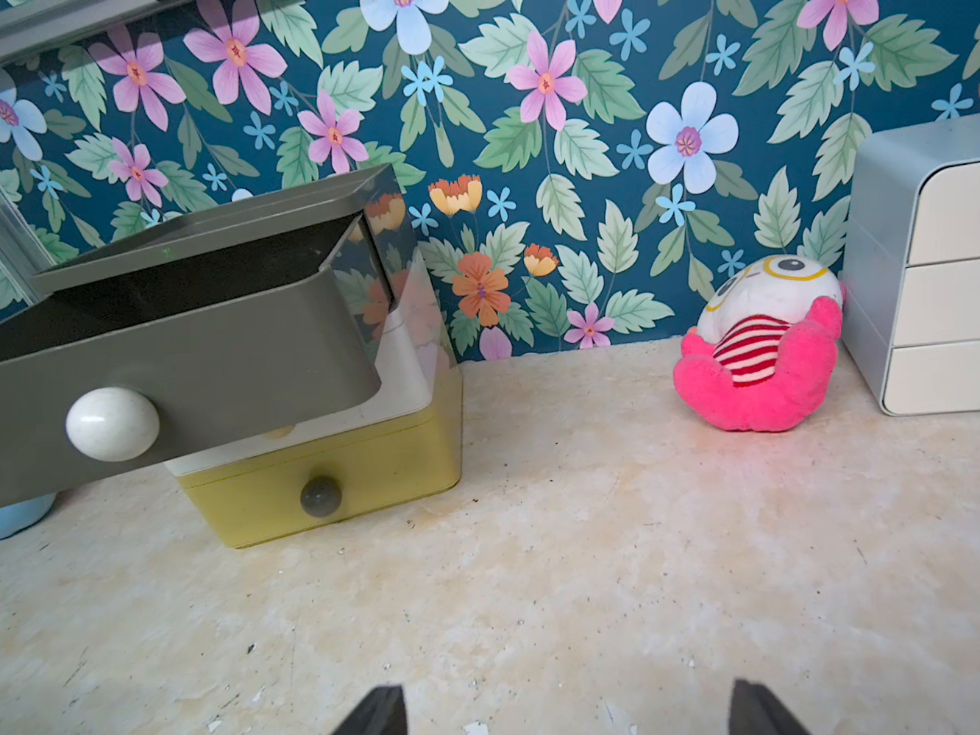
(1) Sweeping your eyes across from the left edge, would the white knob be seen before or after the midpoint?
Solution: before
(2) Of left or right, which half of the picture lacks the white knob?
Solution: right
(3) If the camera pans left, will the grey drawer at (214, 314) drift toward the middle of the frame?
Solution: yes
